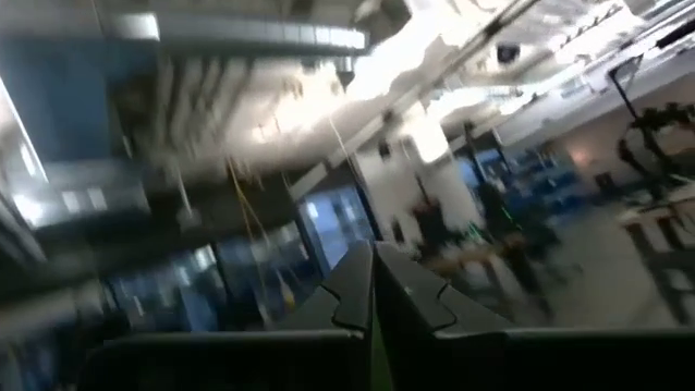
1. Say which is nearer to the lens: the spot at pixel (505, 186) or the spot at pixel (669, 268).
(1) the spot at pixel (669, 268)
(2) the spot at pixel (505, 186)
1
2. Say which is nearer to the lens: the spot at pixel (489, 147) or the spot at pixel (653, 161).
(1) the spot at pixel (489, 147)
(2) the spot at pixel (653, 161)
2
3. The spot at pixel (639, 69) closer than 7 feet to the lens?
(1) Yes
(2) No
2
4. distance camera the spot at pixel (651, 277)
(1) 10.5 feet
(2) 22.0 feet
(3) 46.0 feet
1
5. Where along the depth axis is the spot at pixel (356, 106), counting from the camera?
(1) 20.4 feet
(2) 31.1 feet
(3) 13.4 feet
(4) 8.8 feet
3
